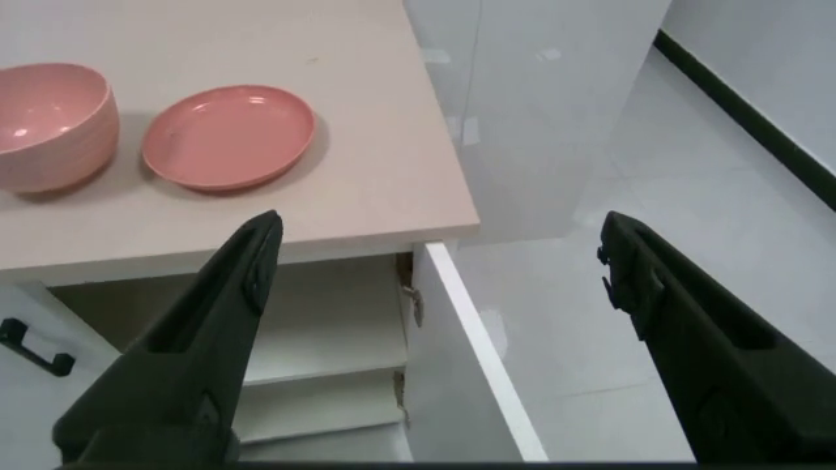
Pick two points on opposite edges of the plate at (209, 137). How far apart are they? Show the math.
True size ≈ 15.7 cm
Endpoints: (145, 137), (311, 137)
Size in pixels = 311 − 145 = 166 px
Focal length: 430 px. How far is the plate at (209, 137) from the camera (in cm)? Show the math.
Distance = focal length × true size ÷ size in pixels = 430 × 15.7 ÷ 166 = 40.7 cm
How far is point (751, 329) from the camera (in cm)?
7.8
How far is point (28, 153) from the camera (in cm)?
32.7
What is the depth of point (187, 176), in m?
0.377
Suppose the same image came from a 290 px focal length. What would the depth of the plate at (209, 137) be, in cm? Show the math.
Distance = focal length × true size ÷ size in pixels = 290 × 15.7 ÷ 166 = 27.4 cm
